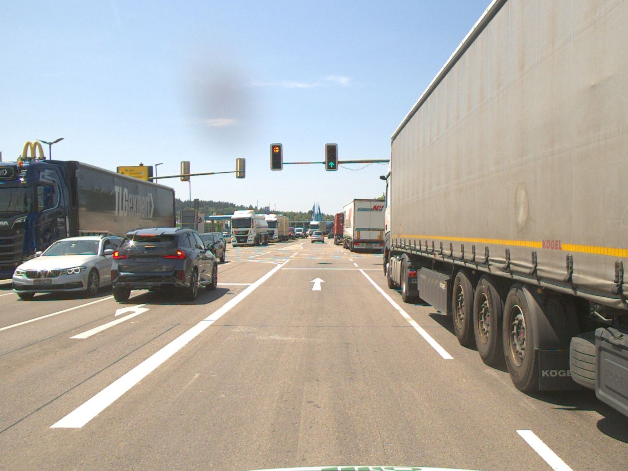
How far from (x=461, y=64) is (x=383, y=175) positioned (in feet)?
32.2

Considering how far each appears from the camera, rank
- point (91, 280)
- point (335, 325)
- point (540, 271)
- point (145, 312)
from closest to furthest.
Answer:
point (540, 271) → point (335, 325) → point (145, 312) → point (91, 280)

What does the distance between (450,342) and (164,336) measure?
13.9 feet

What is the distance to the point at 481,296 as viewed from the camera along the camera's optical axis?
8.00 metres

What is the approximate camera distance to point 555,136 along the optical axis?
16.8ft

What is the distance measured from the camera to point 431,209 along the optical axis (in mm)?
10925

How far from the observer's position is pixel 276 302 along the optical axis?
47.9 ft

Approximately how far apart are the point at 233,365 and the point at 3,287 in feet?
53.5

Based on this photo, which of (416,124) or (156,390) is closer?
(156,390)

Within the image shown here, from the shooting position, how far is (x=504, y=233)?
21.7 feet

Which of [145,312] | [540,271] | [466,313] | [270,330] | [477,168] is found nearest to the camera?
[540,271]

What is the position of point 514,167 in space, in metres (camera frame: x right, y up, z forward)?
(2.00, 0.65, 6.26)

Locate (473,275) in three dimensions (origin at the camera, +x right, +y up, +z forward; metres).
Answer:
(2.11, -0.51, 8.33)

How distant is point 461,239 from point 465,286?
2.05ft

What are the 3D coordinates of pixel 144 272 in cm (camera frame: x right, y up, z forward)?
(-372, -77, 1406)

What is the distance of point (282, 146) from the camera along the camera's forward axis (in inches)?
1332

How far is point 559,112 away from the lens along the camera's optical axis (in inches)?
203

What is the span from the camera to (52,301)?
50.1 ft

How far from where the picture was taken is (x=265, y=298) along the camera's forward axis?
15523mm

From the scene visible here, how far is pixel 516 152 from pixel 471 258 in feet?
6.83

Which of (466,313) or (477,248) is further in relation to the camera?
(466,313)

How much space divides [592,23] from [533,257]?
210 cm
